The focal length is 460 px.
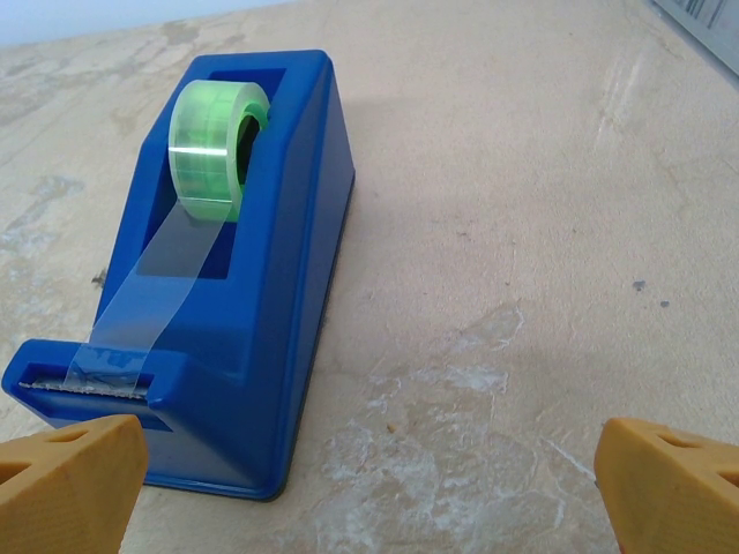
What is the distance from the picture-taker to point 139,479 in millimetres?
94

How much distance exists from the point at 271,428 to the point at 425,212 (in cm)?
11.9

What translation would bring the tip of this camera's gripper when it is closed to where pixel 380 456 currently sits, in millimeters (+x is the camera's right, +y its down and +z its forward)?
(4, 26, 54)

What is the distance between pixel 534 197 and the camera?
0.209 metres

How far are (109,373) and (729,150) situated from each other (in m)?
0.268

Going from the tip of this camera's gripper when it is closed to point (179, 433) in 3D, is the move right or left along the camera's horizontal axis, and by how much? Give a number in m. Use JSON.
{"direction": "left", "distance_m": 0.044}

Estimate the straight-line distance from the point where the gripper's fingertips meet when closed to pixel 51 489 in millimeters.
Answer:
55

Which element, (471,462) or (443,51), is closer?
(471,462)

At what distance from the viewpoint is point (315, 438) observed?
15.4cm

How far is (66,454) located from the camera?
0.075 meters

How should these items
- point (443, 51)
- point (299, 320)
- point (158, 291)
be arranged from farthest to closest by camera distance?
point (443, 51)
point (299, 320)
point (158, 291)

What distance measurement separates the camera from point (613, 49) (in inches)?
10.82

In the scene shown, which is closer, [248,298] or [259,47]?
[248,298]

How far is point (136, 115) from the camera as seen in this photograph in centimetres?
28.7

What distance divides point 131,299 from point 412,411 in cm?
9.6

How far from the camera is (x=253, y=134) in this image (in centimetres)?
14.6

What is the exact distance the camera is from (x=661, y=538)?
7.5cm

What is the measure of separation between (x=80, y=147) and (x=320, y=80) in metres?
0.190

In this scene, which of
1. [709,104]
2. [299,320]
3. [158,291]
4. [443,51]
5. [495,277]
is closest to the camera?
[158,291]

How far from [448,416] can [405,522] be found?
0.117ft

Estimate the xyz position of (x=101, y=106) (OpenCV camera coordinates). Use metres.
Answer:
(-0.176, -0.111, 0.299)

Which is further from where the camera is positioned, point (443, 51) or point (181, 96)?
point (443, 51)

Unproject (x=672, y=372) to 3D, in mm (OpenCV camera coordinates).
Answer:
(105, 33, 154)

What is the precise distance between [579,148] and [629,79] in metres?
0.071

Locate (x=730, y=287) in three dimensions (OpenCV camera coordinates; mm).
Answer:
(138, 5, 171)

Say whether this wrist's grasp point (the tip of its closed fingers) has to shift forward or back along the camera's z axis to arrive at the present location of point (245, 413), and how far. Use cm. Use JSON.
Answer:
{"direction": "forward", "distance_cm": 2.8}

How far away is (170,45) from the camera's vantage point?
1.120 feet
